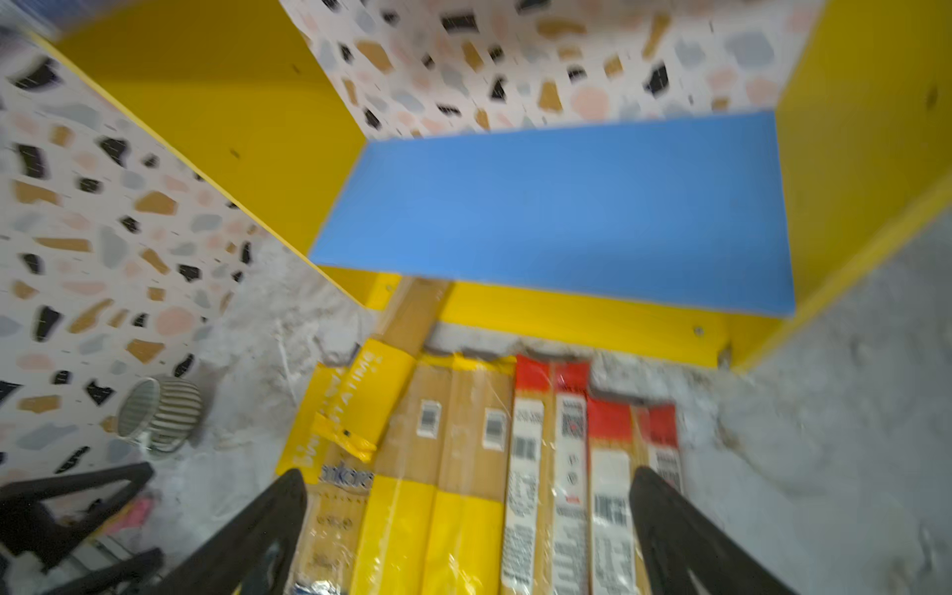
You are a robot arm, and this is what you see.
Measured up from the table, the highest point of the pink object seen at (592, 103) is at 18 cm.
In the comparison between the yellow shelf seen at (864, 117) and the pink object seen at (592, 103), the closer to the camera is the yellow shelf.
